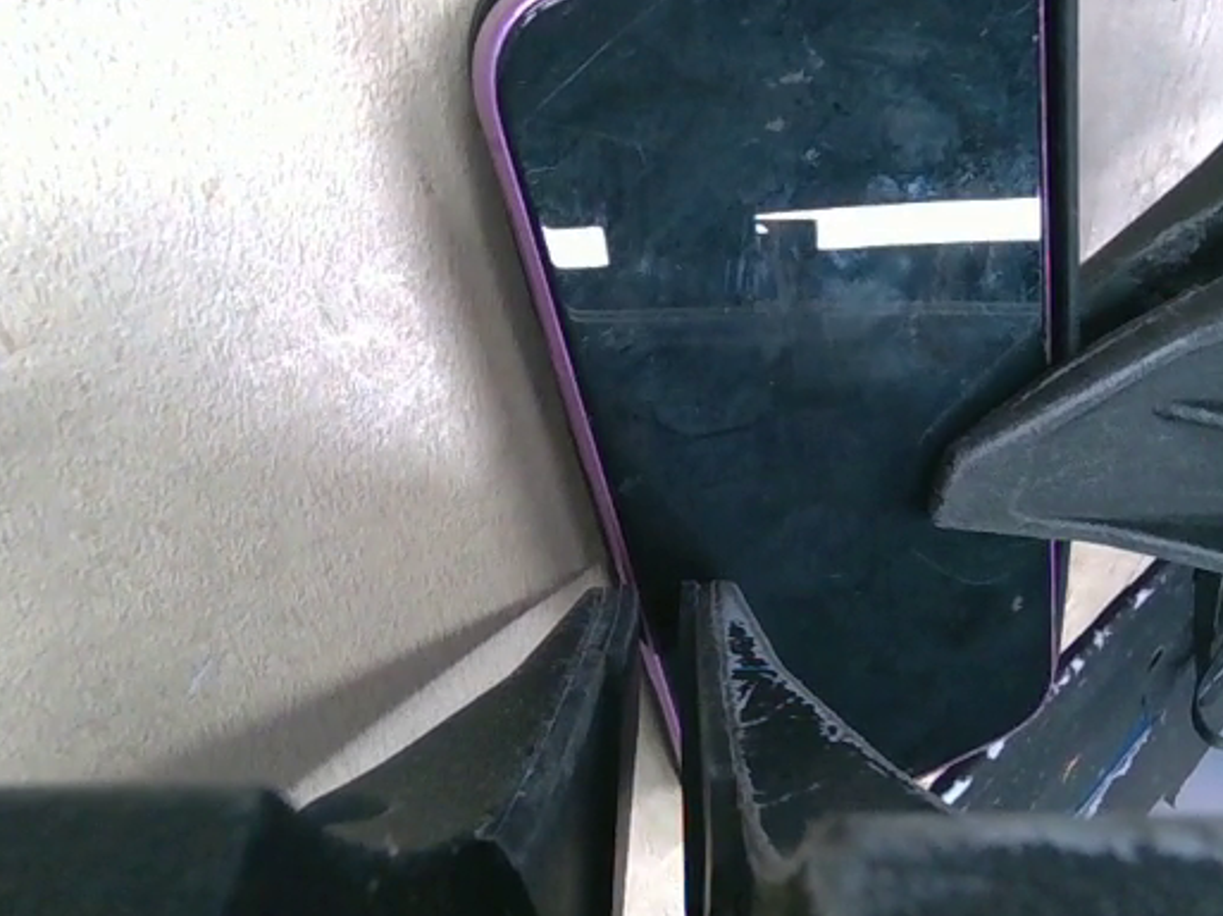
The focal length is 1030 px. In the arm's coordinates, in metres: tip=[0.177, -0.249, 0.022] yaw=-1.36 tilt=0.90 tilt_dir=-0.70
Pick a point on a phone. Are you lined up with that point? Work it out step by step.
Phone: pixel (775, 58)
Where the gripper would land if it went straight down: (587, 565)
Error right in the image ≈ 0.008 m
Error up in the image ≈ 0.074 m
Image right, in the arm's axes = (cos(yaw), sin(yaw)) = (cos(-1.36), sin(-1.36)) = (0.209, -0.978)
Image up, in the arm's axes = (-sin(yaw), cos(yaw)) = (0.978, 0.209)
Move = error right * image right + error up * image up = 0.008 * (0.209, -0.978) + 0.074 * (0.978, 0.209) = (0.074, 0.008) m
Target = tip + move = (0.177, -0.249) + (0.074, 0.008) = (0.251, -0.241) m
Distance to move = sqrt(0.074^2 + 0.008^2) = 0.074 m
Lined up (within 0.02 m)? 0.074 >= 0.02, so no
